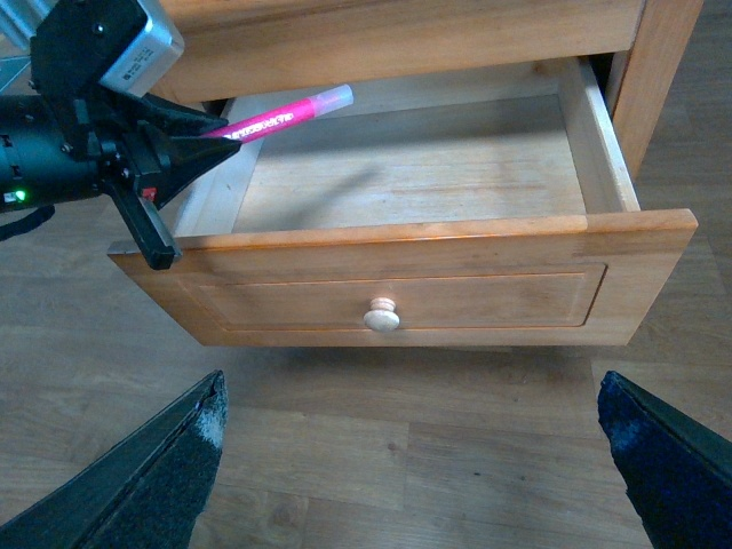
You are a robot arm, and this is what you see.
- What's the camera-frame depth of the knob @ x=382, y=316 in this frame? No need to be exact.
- Approximately 313 millimetres.
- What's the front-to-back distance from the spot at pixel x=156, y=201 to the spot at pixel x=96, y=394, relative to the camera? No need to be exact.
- The gap is 475 millimetres.
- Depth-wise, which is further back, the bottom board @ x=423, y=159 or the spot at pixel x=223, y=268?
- The bottom board @ x=423, y=159 sits farther back.
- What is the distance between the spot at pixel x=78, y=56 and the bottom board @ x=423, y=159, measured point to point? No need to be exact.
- It's about 320 millimetres.
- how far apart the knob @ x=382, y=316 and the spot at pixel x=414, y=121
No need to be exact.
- The distance is about 279 millimetres.
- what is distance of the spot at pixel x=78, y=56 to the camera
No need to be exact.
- About 212 millimetres from the camera.
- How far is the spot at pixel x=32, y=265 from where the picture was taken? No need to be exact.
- The spot at pixel x=32, y=265 sits about 957 millimetres away.
